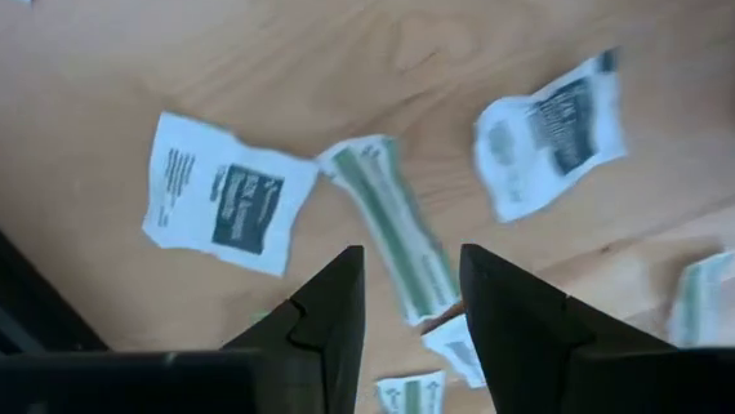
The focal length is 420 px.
Q: What is the two-direction offset between the gripper axis and the white packet @ 225,195 in centimetres? Tell me briefly.
A: About 6.2 centimetres to the left and 0.2 centimetres up.
Q: How much do the fingers need to go left or right to get in line with the slim green-white strip @ 387,213 in centimetres? Tell me briefly.
A: Close to 0.4 centimetres to the left.
Q: I need the approach-axis distance from the fingertips to the slim green-white strip @ 387,213. Report lengths in centimetres. Tell me briefly.
A: About 5.0 centimetres along the axis.
